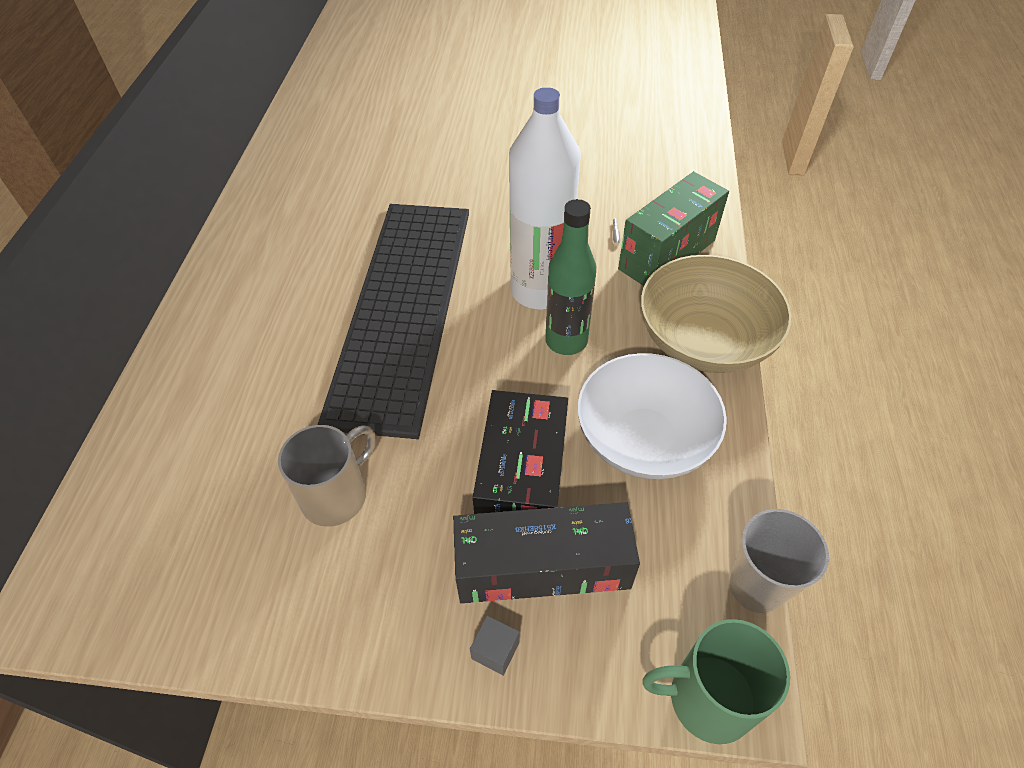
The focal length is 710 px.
which nearer the block at (495, 645) vs the bowl at (651, 416):
The block
camera-to-box at (672, 226) distance:
99.5 cm
nearer of the mug at (320, 464) and the spot at pixel (915, 340):
The mug at (320, 464)
nearest to cam (the spot at pixel (320, 502)|the spot at pixel (691, 288)):
The spot at pixel (320, 502)
depth of the spot at pixel (884, 557):
152.8 cm
closer: the spot at pixel (464, 491) or the spot at pixel (360, 303):
The spot at pixel (464, 491)
the spot at pixel (340, 357) depth value:
96.5 cm
